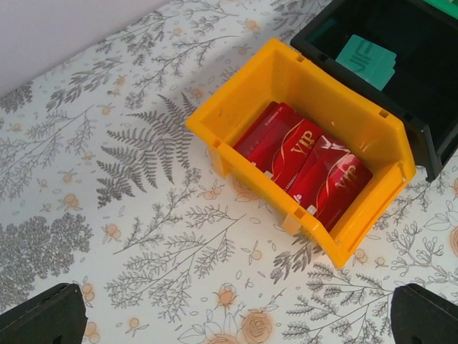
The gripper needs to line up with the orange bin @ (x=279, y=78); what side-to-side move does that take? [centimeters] right: 4.2 centimetres
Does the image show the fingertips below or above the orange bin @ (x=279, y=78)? below
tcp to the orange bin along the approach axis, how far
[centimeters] 27.2 centimetres
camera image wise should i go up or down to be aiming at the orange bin up
